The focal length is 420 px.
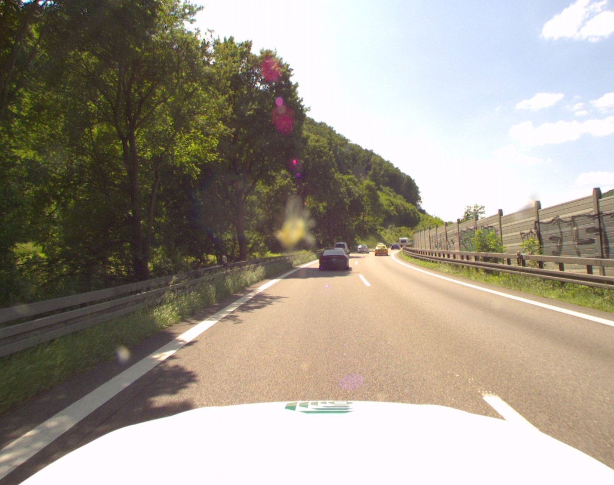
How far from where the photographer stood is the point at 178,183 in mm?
25691

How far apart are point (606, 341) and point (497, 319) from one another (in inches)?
85.4

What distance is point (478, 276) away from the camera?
60.9ft

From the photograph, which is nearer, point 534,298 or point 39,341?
point 39,341

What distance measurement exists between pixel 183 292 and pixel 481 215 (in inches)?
781

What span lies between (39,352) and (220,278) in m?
7.96

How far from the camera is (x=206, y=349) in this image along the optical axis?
248 inches

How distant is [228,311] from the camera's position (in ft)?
33.0

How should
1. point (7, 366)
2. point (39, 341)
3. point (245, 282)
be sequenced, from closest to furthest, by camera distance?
point (7, 366) → point (39, 341) → point (245, 282)

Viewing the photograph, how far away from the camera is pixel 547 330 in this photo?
744cm

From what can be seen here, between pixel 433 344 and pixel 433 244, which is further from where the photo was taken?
pixel 433 244

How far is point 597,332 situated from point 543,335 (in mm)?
1114

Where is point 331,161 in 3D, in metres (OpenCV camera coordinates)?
(3.37, -10.82, 56.59)

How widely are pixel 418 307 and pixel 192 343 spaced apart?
19.2 feet

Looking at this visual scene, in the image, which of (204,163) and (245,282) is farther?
(204,163)

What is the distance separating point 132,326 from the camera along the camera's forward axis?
670 centimetres

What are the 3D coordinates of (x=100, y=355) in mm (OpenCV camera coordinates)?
(-2838, 1535, 5782)

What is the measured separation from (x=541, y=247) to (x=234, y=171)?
1946 centimetres

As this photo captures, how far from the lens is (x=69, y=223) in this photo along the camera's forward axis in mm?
22379

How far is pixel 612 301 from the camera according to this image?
9.81m

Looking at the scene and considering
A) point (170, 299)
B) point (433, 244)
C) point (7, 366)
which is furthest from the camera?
point (433, 244)

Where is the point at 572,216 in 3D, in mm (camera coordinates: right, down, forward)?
(9558, -916, 14839)

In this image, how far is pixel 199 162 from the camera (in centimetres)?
2267
